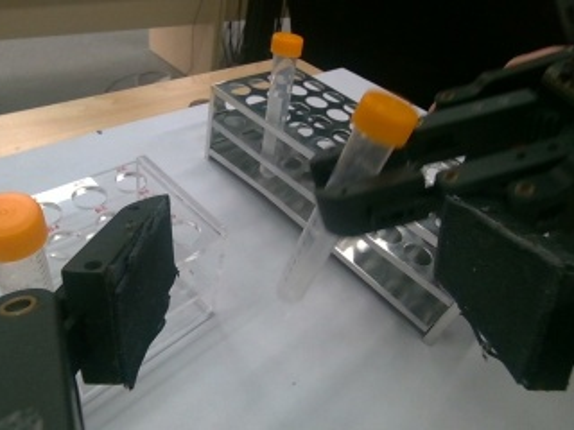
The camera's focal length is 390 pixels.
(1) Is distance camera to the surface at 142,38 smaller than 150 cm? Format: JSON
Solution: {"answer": false}
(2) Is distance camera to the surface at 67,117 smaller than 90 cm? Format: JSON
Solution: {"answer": true}
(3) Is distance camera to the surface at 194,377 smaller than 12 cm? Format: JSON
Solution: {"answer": false}
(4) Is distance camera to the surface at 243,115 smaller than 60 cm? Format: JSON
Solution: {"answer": true}
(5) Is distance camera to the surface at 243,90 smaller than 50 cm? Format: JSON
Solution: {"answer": true}
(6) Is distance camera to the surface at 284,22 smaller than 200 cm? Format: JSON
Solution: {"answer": true}
